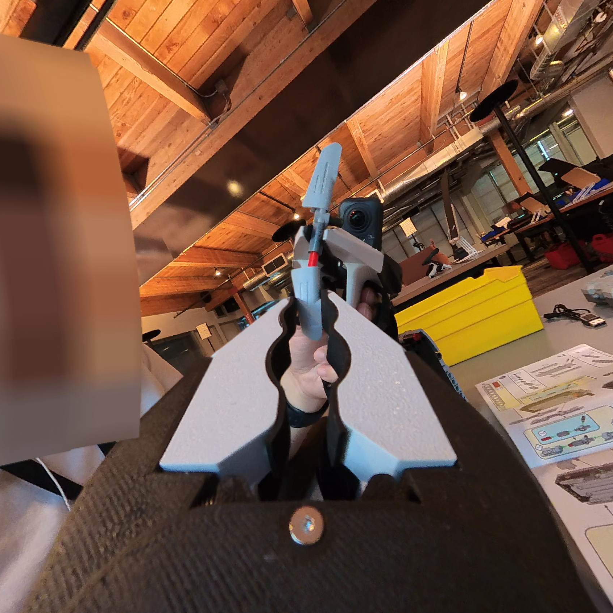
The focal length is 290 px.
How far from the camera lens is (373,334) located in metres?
0.103

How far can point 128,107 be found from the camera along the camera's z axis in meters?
2.868

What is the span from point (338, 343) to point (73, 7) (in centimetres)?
265.5

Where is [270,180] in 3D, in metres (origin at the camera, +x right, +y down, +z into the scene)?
(-0.374, -1.276, 3.098)

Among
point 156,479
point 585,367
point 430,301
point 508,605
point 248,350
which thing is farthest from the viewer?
point 430,301

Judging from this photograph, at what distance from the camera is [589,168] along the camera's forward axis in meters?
3.328

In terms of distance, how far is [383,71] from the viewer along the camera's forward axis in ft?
8.532

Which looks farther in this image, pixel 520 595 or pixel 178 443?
pixel 178 443

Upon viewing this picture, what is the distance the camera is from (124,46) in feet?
7.292

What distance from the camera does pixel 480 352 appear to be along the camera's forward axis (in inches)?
18.27

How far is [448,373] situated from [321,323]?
0.233 metres

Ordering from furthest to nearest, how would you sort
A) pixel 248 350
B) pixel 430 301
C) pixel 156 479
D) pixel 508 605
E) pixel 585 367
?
pixel 430 301
pixel 585 367
pixel 248 350
pixel 156 479
pixel 508 605

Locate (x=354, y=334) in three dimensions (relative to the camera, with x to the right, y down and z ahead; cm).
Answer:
(1.7, 1.1, 10.3)

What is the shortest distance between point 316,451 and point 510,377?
259 mm

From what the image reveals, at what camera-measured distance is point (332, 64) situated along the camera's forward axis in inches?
107.20

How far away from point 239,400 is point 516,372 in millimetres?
387

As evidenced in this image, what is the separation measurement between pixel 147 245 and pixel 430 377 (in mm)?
4251

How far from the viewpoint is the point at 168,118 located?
315.4cm

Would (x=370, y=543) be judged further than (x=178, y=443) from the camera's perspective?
No

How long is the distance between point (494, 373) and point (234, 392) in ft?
1.330

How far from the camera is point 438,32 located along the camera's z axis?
2.433 metres

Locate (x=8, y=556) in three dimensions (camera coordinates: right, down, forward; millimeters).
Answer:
(-232, 195, 220)

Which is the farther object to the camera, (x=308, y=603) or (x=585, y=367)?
(x=585, y=367)
